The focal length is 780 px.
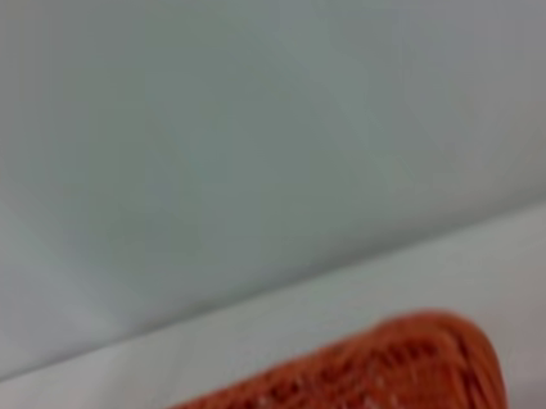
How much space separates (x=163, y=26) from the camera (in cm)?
39.9

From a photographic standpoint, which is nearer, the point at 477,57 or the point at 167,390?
the point at 477,57

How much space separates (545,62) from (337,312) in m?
0.187

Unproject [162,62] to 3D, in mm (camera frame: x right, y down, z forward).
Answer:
(-60, -77, 417)

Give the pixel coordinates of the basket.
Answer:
(356, 408)

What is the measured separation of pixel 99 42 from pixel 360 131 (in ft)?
0.492

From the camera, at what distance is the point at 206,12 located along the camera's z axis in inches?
15.23

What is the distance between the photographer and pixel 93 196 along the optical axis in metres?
0.516

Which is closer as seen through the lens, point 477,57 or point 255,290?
point 477,57

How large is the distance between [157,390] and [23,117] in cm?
21.7

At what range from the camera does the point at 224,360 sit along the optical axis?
52.3 cm

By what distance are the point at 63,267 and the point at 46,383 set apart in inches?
6.41

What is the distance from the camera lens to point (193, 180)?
482 millimetres

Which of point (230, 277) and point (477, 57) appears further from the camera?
point (230, 277)

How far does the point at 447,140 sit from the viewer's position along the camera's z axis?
0.416 metres

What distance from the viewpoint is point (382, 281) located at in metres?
0.460

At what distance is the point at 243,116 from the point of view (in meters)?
0.433

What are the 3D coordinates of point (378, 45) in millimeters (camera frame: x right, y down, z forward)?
(52, -78, 381)
